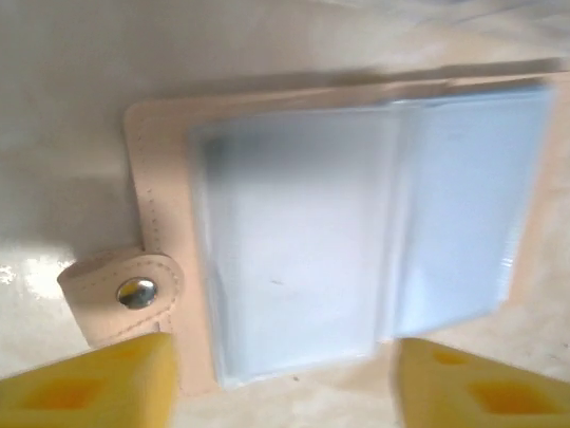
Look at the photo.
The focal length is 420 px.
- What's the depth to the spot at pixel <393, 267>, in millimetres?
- approximately 151 mm
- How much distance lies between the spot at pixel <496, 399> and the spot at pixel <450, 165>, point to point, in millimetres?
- approximately 87 mm
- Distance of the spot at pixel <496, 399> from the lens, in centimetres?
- approximately 7 cm
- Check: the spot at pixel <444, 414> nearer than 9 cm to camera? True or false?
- true
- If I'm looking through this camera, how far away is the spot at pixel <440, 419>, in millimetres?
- approximately 67 mm
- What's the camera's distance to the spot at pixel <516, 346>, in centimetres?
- approximately 22 cm
